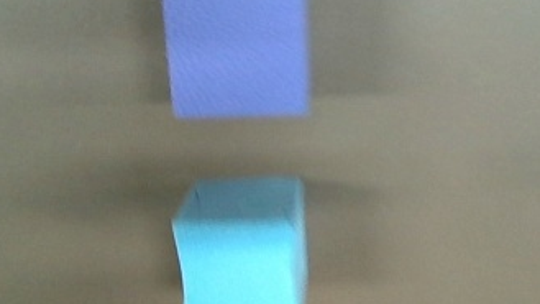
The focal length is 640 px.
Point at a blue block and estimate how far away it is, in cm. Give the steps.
Location: (235, 32)
Endpoints: (168, 49), (307, 45)
Apparent size = √((307 − 168)² + (49 − 45)²) = 139 px
True size ≈ 6.2 cm
Depth = focal length × true size / apparent size = 640 × 6.2 / 139 = 28.5 cm
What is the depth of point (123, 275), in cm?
38.3
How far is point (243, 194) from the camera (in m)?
0.339
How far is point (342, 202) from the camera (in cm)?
36.2
